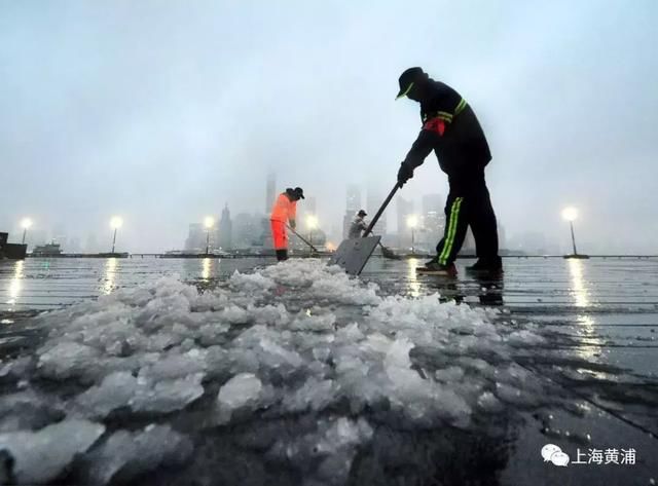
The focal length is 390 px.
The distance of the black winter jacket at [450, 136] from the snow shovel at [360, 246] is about 119 cm.
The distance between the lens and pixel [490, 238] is 334 cm.
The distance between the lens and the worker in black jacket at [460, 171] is 328 cm.
